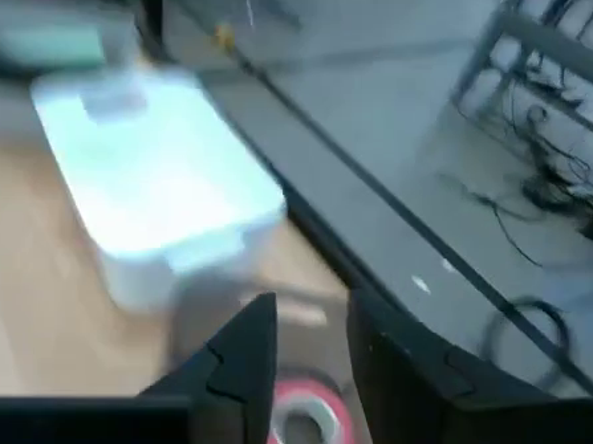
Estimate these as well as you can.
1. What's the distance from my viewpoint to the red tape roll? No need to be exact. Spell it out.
Twenty-eight centimetres.
